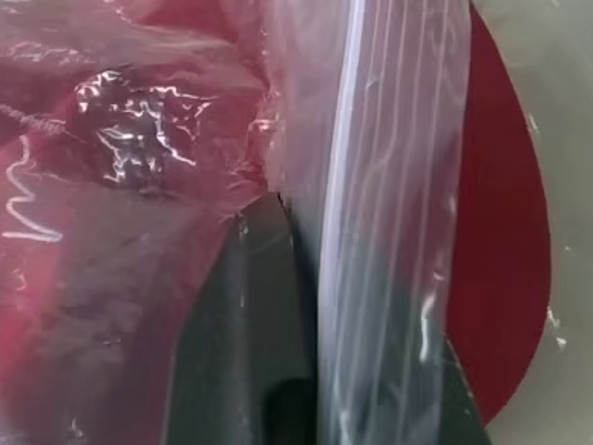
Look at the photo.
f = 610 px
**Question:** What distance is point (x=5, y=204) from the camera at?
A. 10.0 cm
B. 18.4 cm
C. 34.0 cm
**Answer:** A. 10.0 cm

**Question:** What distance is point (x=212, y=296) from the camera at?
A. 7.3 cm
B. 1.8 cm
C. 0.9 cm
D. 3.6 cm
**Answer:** A. 7.3 cm

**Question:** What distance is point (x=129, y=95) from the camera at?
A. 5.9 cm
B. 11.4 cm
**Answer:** B. 11.4 cm

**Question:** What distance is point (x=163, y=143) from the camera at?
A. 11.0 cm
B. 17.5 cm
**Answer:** A. 11.0 cm

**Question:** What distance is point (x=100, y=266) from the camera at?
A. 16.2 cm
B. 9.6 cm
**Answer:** B. 9.6 cm

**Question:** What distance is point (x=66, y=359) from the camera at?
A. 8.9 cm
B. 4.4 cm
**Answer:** A. 8.9 cm

